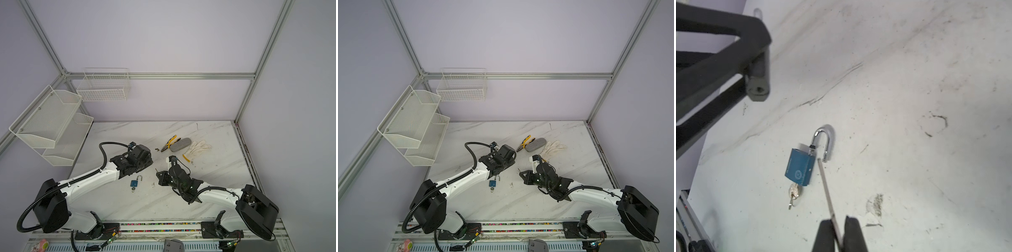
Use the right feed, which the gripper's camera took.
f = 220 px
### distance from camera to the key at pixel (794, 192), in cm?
28.5 centimeters or so.

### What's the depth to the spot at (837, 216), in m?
I'd estimate 0.237 meters.

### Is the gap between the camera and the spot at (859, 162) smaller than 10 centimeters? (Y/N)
N

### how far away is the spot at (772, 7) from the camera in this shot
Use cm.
Close to 44.3 centimeters.

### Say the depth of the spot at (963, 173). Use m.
It's 0.170 meters away.

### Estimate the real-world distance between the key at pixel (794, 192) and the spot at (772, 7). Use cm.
About 36.6 centimeters.

